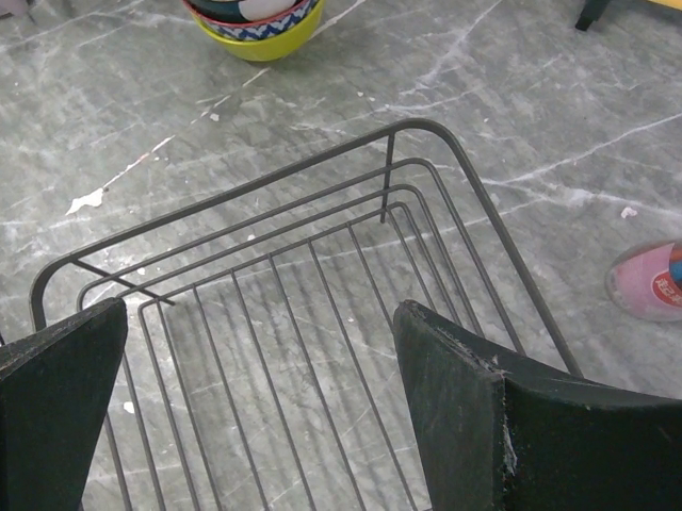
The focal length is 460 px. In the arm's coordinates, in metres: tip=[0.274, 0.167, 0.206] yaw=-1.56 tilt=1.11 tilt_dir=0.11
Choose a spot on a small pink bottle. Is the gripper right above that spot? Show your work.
Small pink bottle: pixel (662, 279)
Going straight down, the gripper lands at: (321, 339)
Gap right in the image ~ 0.194 m
Gap up in the image ~ 0.028 m
Image right, in the arm's axes = (cos(yaw), sin(yaw)) = (cos(-1.56), sin(-1.56)) = (0.011, -1.000)
Image up, in the arm's axes = (-sin(yaw), cos(yaw)) = (1.000, 0.011)
Move = gap right * image right + gap up * image up = 0.194 * (0.011, -1.000) + 0.028 * (1.000, 0.011) = (0.030, -0.194) m
Goal = tip + move = (0.274, 0.167) + (0.030, -0.194) = (0.304, -0.027) m
Length of the move = sqrt(0.030**2 + (-0.194)**2) = 0.196 m
Lined up (within 0.02 m)? 0.196 >= 0.02, so no
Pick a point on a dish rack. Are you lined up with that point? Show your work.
Dish rack: pixel (260, 421)
Going straight down, the gripper lands at: (321, 339)
Gap right in the image ~ -0.045 m
Gap up in the image ~ -0.058 m
Image right, in the arm's axes = (cos(yaw), sin(yaw)) = (cos(-1.56), sin(-1.56)) = (0.011, -1.000)
Image up, in the arm's axes = (-sin(yaw), cos(yaw)) = (1.000, 0.011)
Move = gap right * image right + gap up * image up = -0.045 * (0.011, -1.000) + (-0.058) * (1.000, 0.011) = (-0.058, 0.044) m
Goal = tip + move = (0.274, 0.167) + (-0.058, 0.044) = (0.216, 0.211) m
Length of the move = sqrt((-0.058)**2 + 0.044**2) = 0.073 m
Lined up (within 0.02 m)? 0.073 >= 0.02, so no
